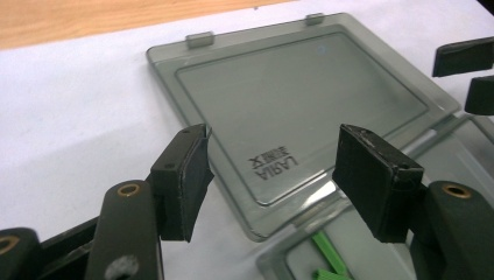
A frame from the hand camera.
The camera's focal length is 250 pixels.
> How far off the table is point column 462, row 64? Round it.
2 inches
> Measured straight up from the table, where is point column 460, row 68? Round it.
2 inches
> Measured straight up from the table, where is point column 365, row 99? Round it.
0 inches
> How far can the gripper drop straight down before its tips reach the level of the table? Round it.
2 inches
